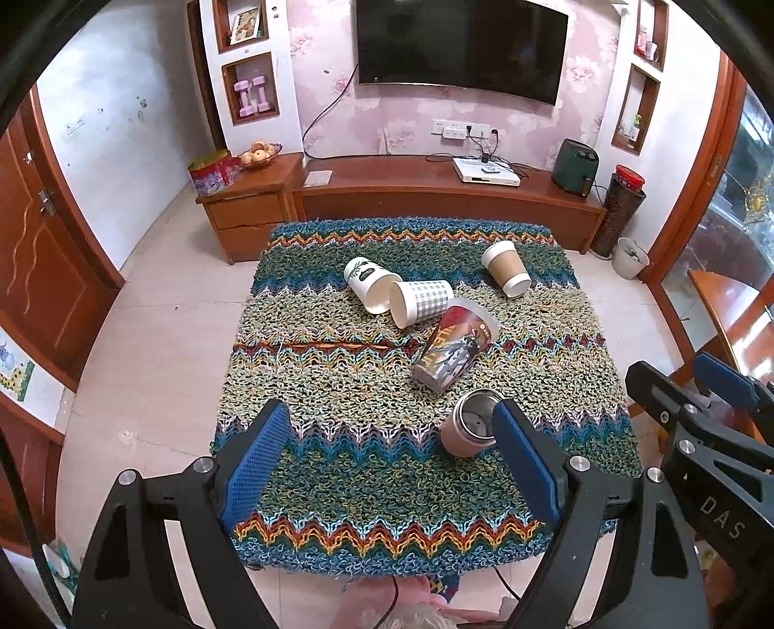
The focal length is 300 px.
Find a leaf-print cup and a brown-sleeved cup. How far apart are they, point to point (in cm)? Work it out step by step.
Leaf-print cup: at (369, 283), depth ≈ 43.2 cm
Brown-sleeved cup: at (506, 269), depth ≈ 47.2 cm
Offset in the image plane ≈ 23.0 cm
Depth offset = 47.2 - 43.2 = 4.0 cm
Distance = sqrt(offset in the image plane^2 + depth offset^2) = sqrt(23.0^2 + 4.0^2) = 23.3 cm
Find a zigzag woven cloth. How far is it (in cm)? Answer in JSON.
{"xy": [338, 484], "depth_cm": 33.1}
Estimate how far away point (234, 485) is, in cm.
6.8
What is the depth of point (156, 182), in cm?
167.3
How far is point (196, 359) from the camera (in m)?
1.163
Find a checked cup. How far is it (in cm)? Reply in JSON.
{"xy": [421, 302], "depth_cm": 42.2}
